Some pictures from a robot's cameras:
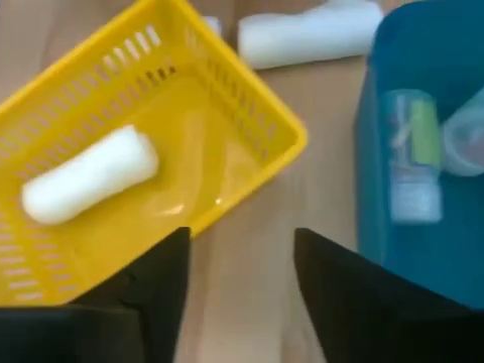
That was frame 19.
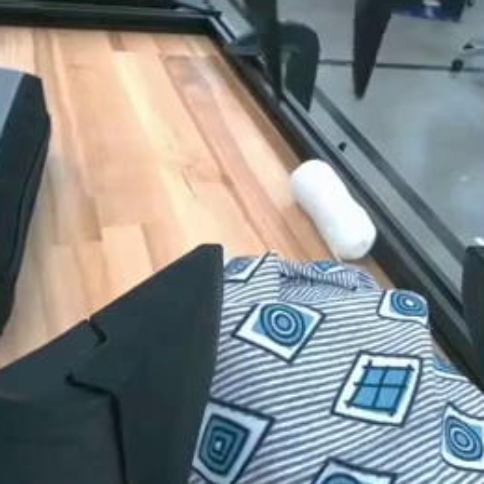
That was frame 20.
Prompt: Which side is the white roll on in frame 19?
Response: left

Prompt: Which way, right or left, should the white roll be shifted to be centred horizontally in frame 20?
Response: left

